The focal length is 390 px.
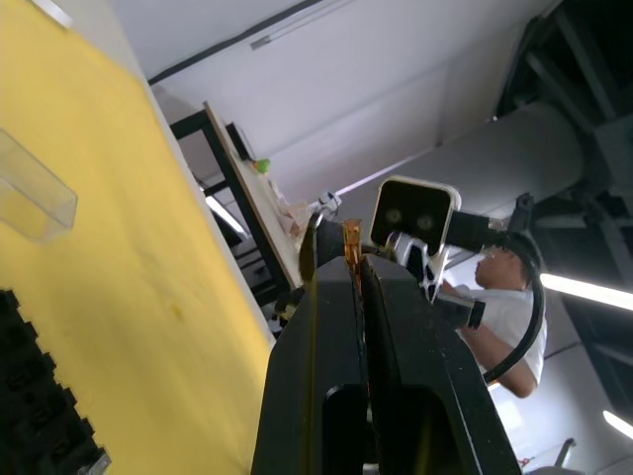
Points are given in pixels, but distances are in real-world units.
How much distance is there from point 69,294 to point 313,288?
21.2cm

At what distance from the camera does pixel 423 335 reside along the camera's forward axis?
0.213 feet

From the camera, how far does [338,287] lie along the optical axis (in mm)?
77

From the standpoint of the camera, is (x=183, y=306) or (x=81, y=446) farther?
(x=183, y=306)

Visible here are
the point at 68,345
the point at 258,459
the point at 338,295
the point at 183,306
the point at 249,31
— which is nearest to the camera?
the point at 258,459

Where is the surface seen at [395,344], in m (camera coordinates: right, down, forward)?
(0.014, 0.019, 0.063)

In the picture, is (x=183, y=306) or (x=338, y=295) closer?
(x=338, y=295)

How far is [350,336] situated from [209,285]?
1.489 feet

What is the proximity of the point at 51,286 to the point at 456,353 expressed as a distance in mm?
233

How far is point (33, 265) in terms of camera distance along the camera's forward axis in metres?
0.213

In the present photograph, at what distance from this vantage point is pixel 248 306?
0.644m

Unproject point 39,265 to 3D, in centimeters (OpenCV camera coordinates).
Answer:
(-15.4, 2.0, 21.7)

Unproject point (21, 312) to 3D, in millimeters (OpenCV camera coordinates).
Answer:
(-145, 41, 191)

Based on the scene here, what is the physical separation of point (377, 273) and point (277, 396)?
0.034 metres

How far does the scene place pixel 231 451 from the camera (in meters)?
0.324

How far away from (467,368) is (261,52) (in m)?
1.532

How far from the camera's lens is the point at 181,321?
0.362m

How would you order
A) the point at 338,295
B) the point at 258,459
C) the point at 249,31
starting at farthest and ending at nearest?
1. the point at 249,31
2. the point at 338,295
3. the point at 258,459

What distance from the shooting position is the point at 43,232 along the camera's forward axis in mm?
233

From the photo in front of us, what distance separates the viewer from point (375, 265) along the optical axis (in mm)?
87

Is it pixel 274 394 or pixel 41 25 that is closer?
pixel 274 394

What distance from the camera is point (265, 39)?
1.337 meters
